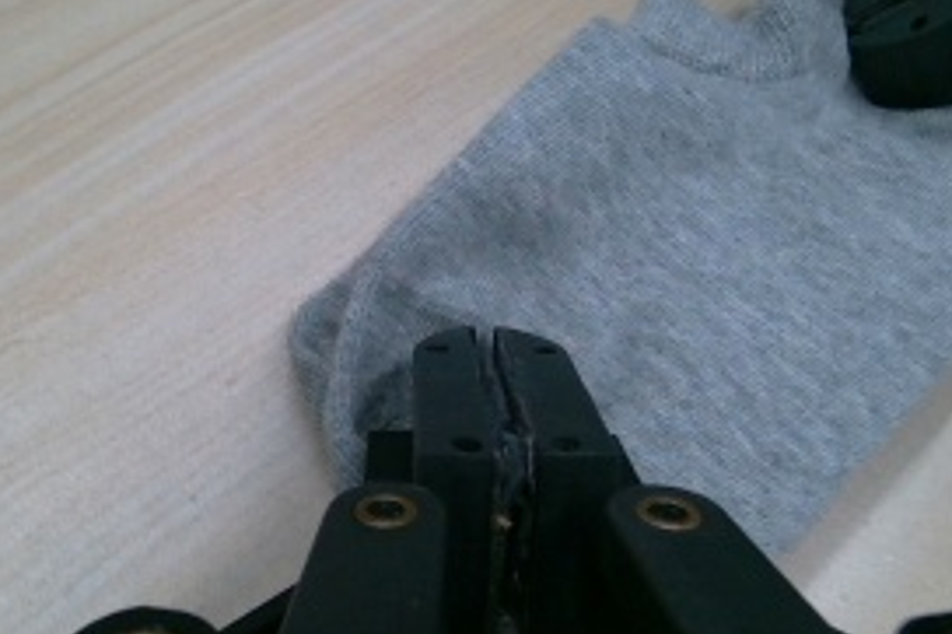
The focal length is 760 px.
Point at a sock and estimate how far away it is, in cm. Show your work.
Location: (747, 267)
Opposite edges: (507, 106), (861, 460)
Size in pixels = sqrt((861 - 507)^2 + (460 - 106)^2) = 501 px
True size: about 8.2 cm
Depth = focal length * true size / size in pixels = 760 * 8.2 / 501 = 12.4 cm
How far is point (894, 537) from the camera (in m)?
0.116
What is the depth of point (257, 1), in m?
0.163
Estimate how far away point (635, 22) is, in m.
0.163
